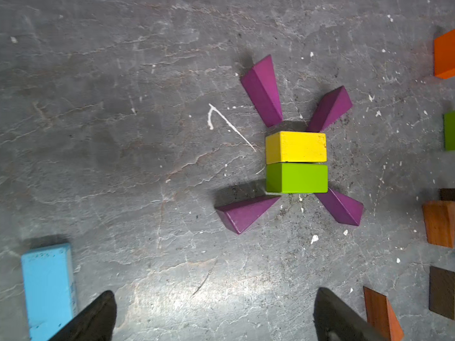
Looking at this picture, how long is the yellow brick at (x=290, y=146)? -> about 6.5 cm
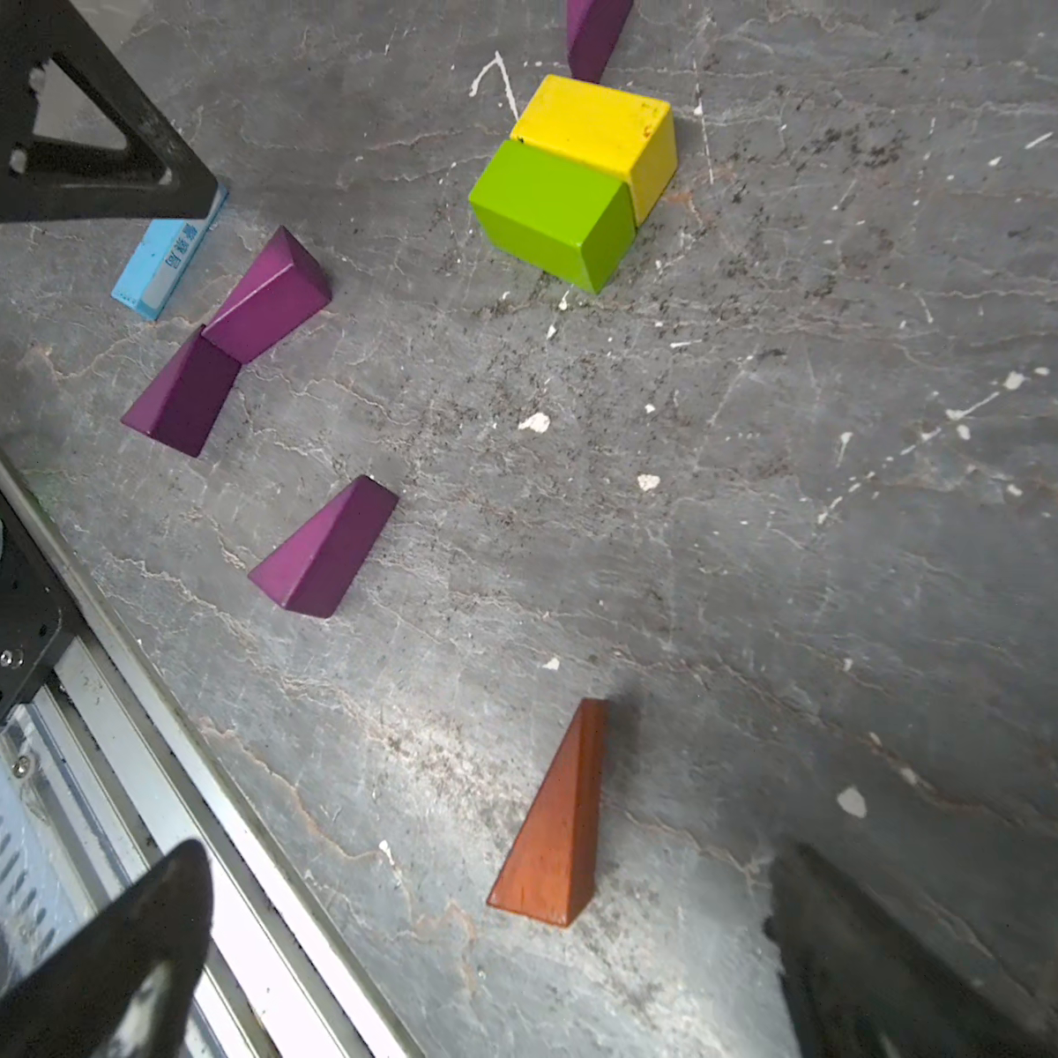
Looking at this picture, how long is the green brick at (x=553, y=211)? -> about 6.6 cm
